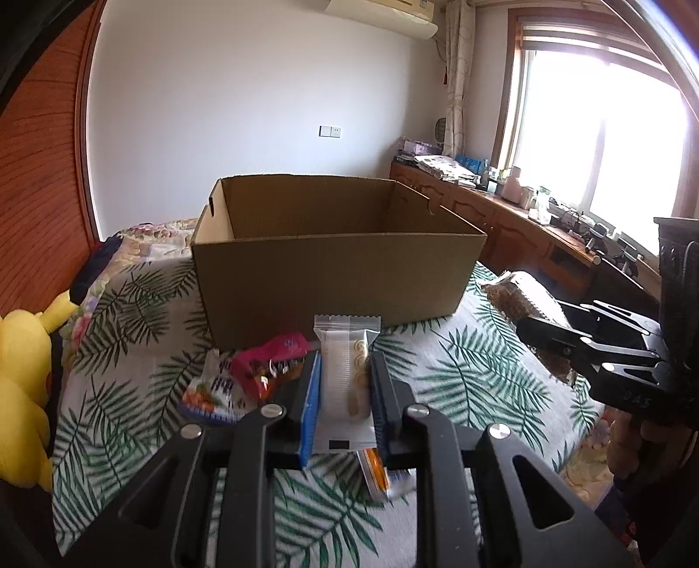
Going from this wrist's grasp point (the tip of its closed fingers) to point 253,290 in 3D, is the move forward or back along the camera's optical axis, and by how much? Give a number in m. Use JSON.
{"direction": "forward", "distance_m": 0.084}

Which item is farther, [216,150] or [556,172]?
[216,150]

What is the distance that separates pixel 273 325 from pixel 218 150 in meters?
1.875

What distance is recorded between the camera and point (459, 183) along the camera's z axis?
5.071 feet

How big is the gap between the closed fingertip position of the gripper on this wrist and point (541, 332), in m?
0.118

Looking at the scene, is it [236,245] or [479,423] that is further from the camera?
[479,423]

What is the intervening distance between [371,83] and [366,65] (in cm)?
17.1

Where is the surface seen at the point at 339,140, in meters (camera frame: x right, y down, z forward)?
(-0.063, -1.174, 1.879)

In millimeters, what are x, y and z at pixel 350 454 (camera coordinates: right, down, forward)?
(2, 128, 182)

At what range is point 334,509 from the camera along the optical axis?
0.466 feet

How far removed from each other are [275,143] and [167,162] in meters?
0.817

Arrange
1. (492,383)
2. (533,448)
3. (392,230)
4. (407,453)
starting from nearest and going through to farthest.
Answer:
(407,453) → (533,448) → (492,383) → (392,230)

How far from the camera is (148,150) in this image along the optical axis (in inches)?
51.64

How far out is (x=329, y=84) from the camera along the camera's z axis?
61.68 inches

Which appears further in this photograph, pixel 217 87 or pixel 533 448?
pixel 217 87

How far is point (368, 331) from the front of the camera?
0.434 ft

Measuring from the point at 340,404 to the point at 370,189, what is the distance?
1.324 ft

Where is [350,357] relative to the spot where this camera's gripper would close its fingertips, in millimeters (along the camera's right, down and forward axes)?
(1, -5, -14)

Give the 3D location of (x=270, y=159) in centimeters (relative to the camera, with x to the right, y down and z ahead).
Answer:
(-57.5, -97.2, 176.6)

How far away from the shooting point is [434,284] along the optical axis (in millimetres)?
293

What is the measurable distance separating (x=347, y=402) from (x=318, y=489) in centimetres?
11.0

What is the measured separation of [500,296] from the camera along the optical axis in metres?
0.154

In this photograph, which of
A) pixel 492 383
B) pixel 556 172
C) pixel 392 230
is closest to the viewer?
pixel 492 383

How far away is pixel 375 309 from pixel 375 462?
0.516 ft

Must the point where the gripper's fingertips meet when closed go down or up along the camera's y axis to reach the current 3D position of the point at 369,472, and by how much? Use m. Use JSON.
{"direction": "down", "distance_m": 0.103}

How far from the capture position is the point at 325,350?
0.391 ft

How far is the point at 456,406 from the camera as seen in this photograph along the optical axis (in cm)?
22.8
